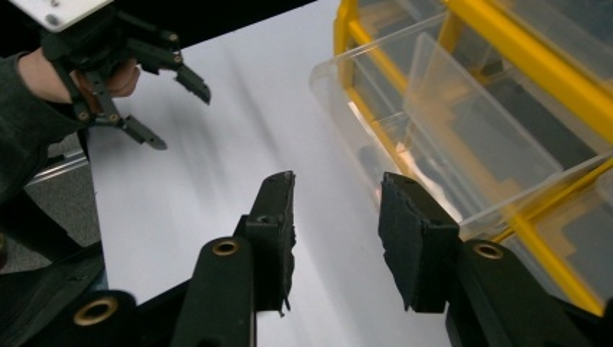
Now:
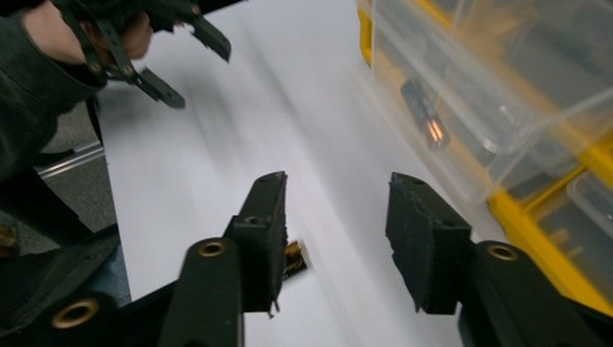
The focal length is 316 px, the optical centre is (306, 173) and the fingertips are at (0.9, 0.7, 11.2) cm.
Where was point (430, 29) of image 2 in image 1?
[391, 88]
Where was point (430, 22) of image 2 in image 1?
[390, 82]
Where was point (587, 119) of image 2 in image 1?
[513, 191]
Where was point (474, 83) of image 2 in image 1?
[430, 143]
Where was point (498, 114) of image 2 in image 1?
[447, 171]
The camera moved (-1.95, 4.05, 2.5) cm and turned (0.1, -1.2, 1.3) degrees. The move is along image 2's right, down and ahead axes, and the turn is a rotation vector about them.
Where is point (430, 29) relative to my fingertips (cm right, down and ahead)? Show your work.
In image 1: (391, 88)
Lens distortion: small
Corrected for the turn = (391, 88) rotated by (-0.1, 1.2, -1.3) degrees = (396, 86)
Parallax in y = 86 - 29 = 57 px
Pixels from centre = 86 - 173 = -87 px
Depth = (focal length · move down - pixels from centre · move ahead) / parallax = (316 · 4.05 - (-87) · 2.5) / 57 = (1279.8 - (-217.5)) / 57 = 1497.3 / 57 = 26.3 cm
Right of the camera = (x - centre x) · depth / focal length = (430 - 306) · 26.3 / 316 = 10.3 cm
Down from the camera = (y - centre y) · depth / focal length = (29 - 173) · 26.3 / 316 = -12.0 cm
Offset = (right, down, depth) - fingertips = (10.3, -12.0, 26.3) - (0.9, 0.7, 11.2) = (9.4, -12.7, 15.1) cm
Between the fingers? no
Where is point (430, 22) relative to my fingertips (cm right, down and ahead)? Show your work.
In image 1: (390, 82)
Lens distortion: small
Corrected for the turn = (390, 82) rotated by (-0.1, 1.2, -1.3) degrees = (395, 80)
Parallax in y = 80 - 22 = 58 px
Pixels from centre = 80 - 173 = -93 px
Depth = (focal length · move down - pixels from centre · move ahead) / parallax = (316 · 4.05 - (-93) · 2.5) / 58 = (1279.8 - (-232.5)) / 58 = 1512.3 / 58 = 26.1 cm
Right of the camera ≈ 10.3 cm
Down from the camera ≈ -12.6 cm
Offset = (right, down, depth) - fingertips = (10.3, -12.6, 26.1) - (0.9, 0.7, 11.2) = (9.4, -13.3, 14.9) cm
Between the fingers? no
